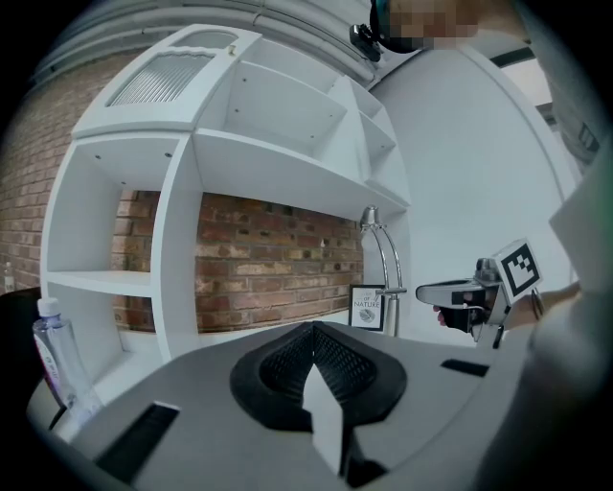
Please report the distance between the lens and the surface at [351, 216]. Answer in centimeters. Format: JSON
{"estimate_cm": 62.1}
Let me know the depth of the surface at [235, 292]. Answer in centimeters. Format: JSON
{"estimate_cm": 44.9}
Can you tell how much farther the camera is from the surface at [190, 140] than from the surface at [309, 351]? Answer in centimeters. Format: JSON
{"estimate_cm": 7.4}
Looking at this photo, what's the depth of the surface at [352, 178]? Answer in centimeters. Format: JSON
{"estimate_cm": 34.0}
